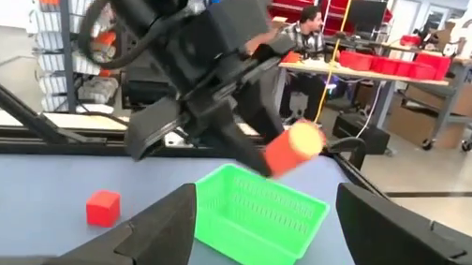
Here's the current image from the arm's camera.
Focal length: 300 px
* **Cam view up-or-down from the gripper axis for the green tray @ (259, 218):** down
* **remaining gripper advance to the green tray @ (259, 218) (centimetres):** 24.7
